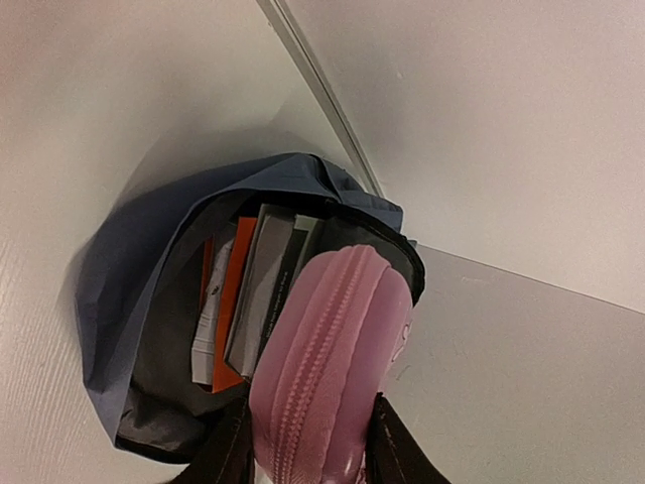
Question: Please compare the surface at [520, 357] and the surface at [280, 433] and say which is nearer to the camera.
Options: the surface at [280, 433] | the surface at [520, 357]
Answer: the surface at [280, 433]

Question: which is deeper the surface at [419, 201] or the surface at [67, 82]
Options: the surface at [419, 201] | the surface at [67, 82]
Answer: the surface at [419, 201]

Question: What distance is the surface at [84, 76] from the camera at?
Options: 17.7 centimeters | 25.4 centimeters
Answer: 17.7 centimeters

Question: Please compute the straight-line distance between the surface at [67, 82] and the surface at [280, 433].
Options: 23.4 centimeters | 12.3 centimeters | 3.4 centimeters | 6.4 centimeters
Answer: 23.4 centimeters

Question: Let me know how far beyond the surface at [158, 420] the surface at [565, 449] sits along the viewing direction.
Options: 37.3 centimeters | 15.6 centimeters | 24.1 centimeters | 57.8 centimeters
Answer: 24.1 centimeters

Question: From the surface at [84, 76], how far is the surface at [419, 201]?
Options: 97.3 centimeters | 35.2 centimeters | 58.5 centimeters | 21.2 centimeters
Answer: 58.5 centimeters

